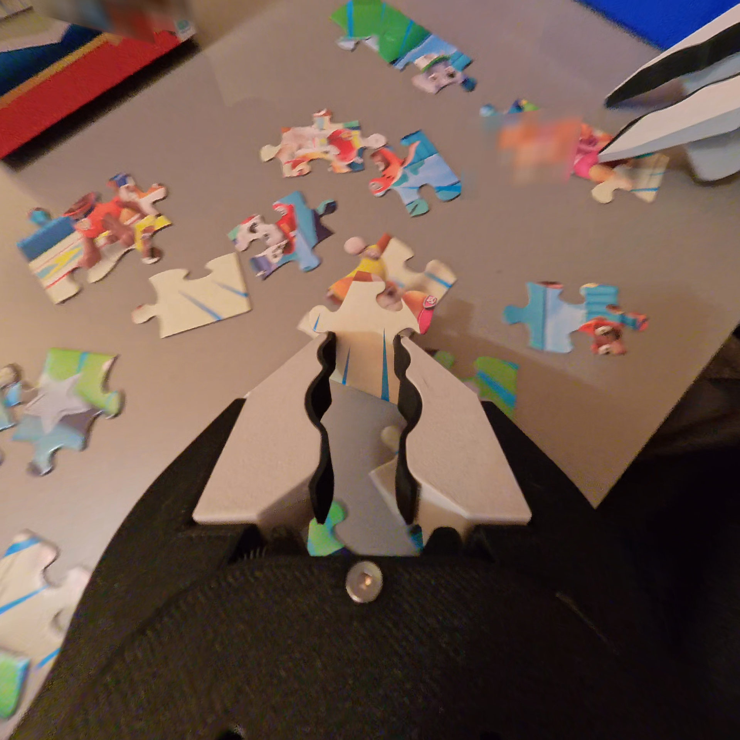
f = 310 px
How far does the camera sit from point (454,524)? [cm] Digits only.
6.5
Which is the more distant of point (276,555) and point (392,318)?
point (392,318)
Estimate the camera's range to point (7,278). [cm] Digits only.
20.6
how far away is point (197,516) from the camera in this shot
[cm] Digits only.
6.3
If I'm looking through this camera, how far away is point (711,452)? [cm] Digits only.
21.5
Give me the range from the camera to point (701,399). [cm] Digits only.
26.4
